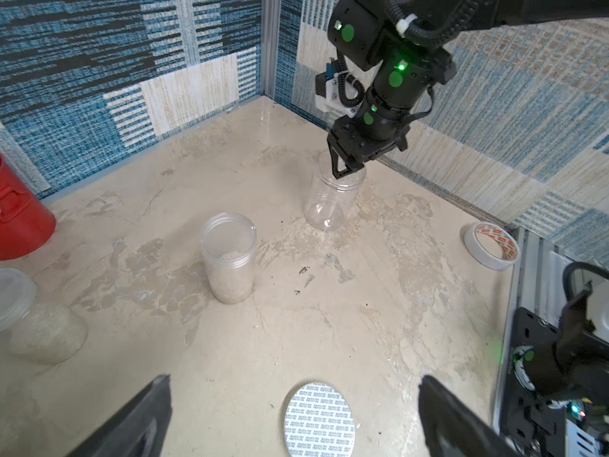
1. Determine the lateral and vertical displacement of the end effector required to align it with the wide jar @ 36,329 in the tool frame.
Left by 0.258m, then down by 0.114m.
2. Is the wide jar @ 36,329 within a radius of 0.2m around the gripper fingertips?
No.
